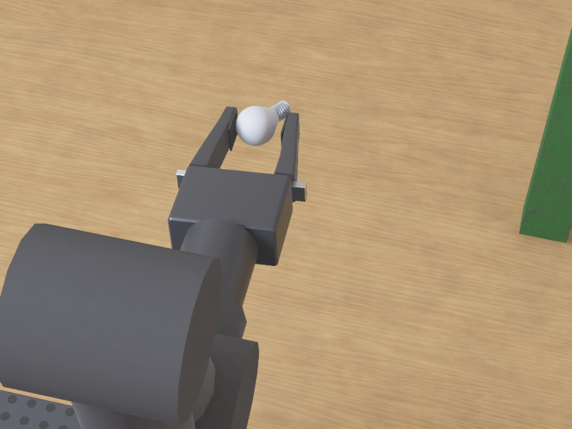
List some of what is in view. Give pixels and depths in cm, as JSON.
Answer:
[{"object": "bulb", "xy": [260, 122], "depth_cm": 103.5}]

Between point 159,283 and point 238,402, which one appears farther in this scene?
point 238,402

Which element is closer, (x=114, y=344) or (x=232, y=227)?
(x=114, y=344)

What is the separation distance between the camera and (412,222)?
84.99 inches

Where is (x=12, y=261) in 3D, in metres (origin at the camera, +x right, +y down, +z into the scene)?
(-0.134, 0.023, 0.647)

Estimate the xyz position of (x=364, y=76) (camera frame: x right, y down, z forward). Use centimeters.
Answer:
(14.0, -24.8, 236.8)

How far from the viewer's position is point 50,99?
230.8 centimetres

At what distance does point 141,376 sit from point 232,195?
0.342 m

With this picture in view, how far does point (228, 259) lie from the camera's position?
91.1 cm

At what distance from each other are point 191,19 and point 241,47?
0.117 m

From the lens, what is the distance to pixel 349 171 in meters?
2.224

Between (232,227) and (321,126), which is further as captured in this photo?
(321,126)

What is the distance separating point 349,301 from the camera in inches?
80.95

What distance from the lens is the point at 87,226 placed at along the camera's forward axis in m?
2.134

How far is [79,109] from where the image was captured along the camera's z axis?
2296 mm

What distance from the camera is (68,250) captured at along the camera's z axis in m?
0.652

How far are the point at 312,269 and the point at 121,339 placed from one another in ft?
4.805

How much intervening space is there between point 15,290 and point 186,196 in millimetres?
332
